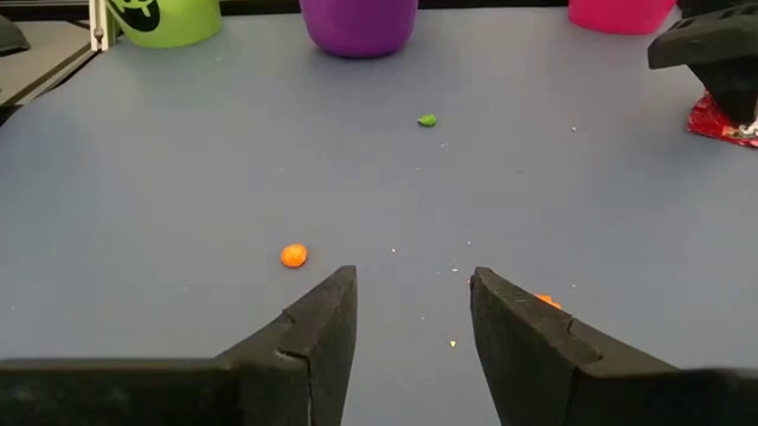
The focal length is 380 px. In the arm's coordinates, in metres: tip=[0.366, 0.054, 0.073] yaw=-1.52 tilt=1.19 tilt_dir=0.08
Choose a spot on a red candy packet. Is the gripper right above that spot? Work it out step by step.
Red candy packet: at (708, 123)
Spot straight below the gripper: (418, 396)
Error right in the image: about 0.239 m
Error up in the image: about 0.198 m
Image right, in the arm's axes = (cos(yaw), sin(yaw)) = (cos(-1.52), sin(-1.52)) = (0.051, -0.999)
Image up, in the arm's axes = (-sin(yaw), cos(yaw)) = (0.999, 0.051)
Move = error right * image right + error up * image up = 0.239 * (0.051, -0.999) + 0.198 * (0.999, 0.051) = (0.210, -0.229) m
New position = tip + move = (0.366, 0.054) + (0.210, -0.229) = (0.576, -0.175) m
Length of the move = sqrt(0.210^2 + (-0.229)^2) = 0.311 m
Lined up (within 0.02 m)? 0.311 >= 0.02, so no
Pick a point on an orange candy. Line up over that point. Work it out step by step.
Orange candy: at (293, 256)
Spot straight below the gripper: (418, 396)
Error right in the image: about -0.063 m
Error up in the image: about 0.073 m
Image right, in the arm's axes = (cos(yaw), sin(yaw)) = (cos(-1.52), sin(-1.52)) = (0.051, -0.999)
Image up, in the arm's axes = (-sin(yaw), cos(yaw)) = (0.999, 0.051)
Move = error right * image right + error up * image up = -0.063 * (0.051, -0.999) + 0.073 * (0.999, 0.051) = (0.070, 0.067) m
New position = tip + move = (0.366, 0.054) + (0.070, 0.067) = (0.436, 0.121) m
Length of the move = sqrt(0.070^2 + 0.067^2) = 0.097 m
Lined up before moving (within 0.02 m)? 0.097 >= 0.02, so no
